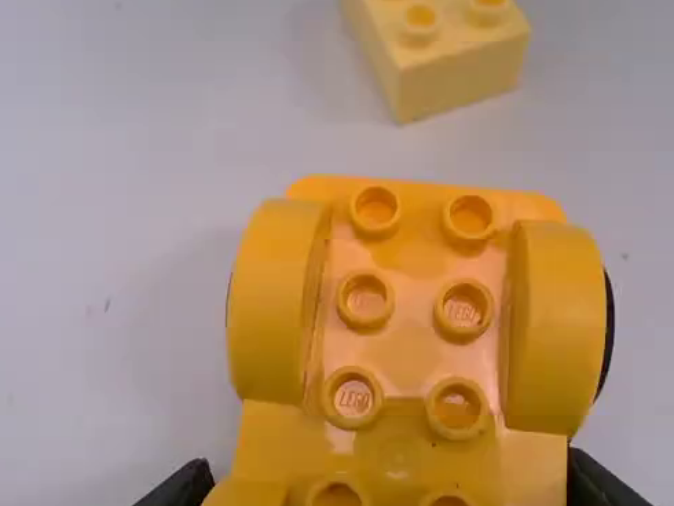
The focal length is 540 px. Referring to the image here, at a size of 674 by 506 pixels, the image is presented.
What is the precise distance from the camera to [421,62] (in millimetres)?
116

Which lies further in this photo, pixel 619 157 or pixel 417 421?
pixel 619 157

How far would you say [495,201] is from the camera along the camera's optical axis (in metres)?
0.09

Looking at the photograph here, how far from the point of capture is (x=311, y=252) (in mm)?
81

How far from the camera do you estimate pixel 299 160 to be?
13.1 centimetres

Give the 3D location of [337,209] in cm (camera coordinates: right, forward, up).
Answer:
(0.0, 9.5, 0.7)

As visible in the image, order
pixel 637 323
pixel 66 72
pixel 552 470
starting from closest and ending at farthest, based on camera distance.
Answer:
1. pixel 552 470
2. pixel 637 323
3. pixel 66 72

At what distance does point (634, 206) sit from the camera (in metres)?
0.12

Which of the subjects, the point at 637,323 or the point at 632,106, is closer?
the point at 637,323

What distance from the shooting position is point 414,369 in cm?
8.2

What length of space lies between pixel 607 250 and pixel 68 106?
0.14 metres

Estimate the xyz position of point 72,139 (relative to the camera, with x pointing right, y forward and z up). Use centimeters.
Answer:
(-6.5, 14.0, 2.8)

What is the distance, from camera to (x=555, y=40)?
141 mm

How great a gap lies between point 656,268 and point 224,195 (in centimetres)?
9.8

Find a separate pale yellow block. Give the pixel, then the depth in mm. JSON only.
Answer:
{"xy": [435, 40], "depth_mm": 117}

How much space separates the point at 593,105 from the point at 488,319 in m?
0.08

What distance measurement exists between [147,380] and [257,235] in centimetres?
4.8

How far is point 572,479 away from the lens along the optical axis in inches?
3.01
